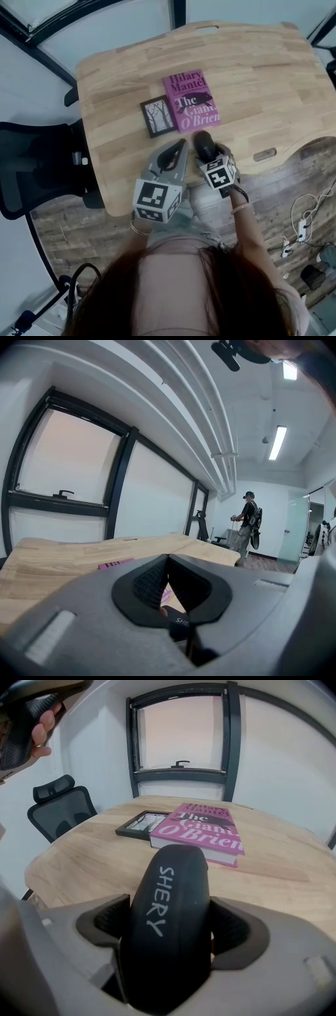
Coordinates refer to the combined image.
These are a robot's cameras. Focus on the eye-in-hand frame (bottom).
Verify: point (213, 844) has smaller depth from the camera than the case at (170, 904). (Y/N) N
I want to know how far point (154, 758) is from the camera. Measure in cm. 77.6 centimetres
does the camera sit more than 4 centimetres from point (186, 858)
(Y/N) Y
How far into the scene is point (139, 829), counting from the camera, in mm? 237 millimetres
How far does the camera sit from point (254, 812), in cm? 41.2 centimetres
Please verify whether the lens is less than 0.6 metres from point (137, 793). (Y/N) N
